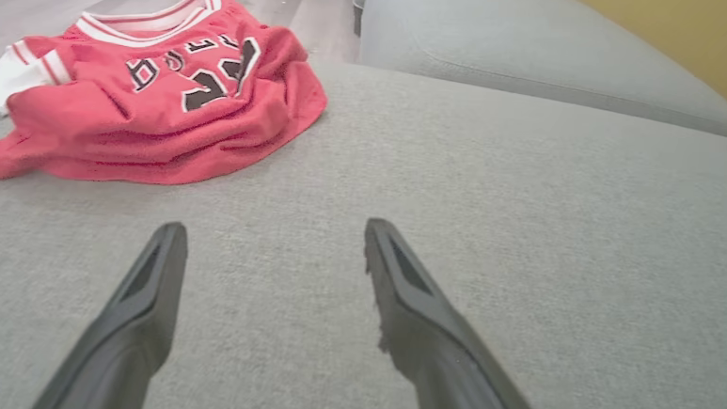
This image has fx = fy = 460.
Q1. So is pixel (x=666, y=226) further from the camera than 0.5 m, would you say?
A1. Nope.

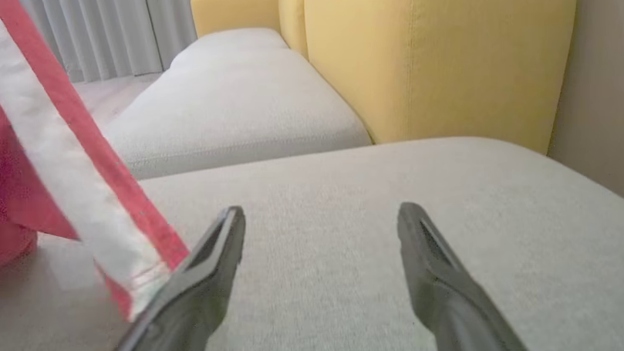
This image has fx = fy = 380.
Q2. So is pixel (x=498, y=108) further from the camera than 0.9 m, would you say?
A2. Nope.

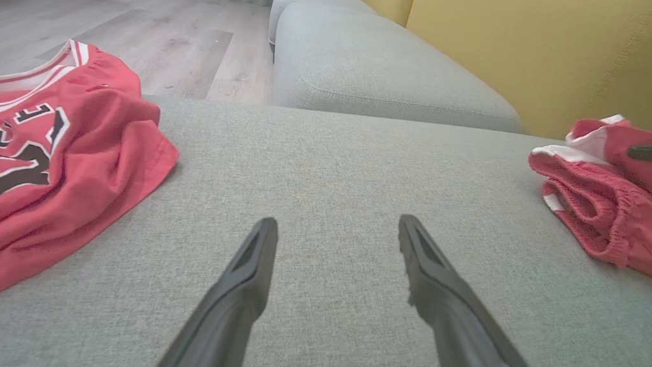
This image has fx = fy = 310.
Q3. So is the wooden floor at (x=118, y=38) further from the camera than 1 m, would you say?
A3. Yep.

